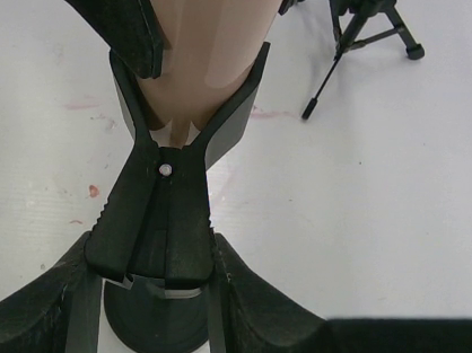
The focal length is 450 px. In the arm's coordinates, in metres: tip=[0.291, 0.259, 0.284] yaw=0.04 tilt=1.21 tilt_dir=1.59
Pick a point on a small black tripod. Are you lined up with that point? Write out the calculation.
Small black tripod: at (369, 7)
Where the gripper would land if it went straight down: (156, 243)
Offset right in the picture ~ 0.196 m
Offset up in the picture ~ 0.255 m
Picture right, in the arm's axes = (cos(yaw), sin(yaw)) = (cos(0.04), sin(0.04)) = (0.999, 0.040)
Picture up, in the arm's axes = (-sin(yaw), cos(yaw)) = (-0.040, 0.999)
Move = offset right * picture right + offset up * picture up = 0.196 * (0.999, 0.040) + 0.255 * (-0.040, 0.999) = (0.186, 0.263) m
New position = tip + move = (0.291, 0.259) + (0.186, 0.263) = (0.477, 0.522) m
Length of the move = sqrt(0.186**2 + 0.263**2) = 0.322 m
Lined up (within 0.02 m)? 0.322 >= 0.02, so no
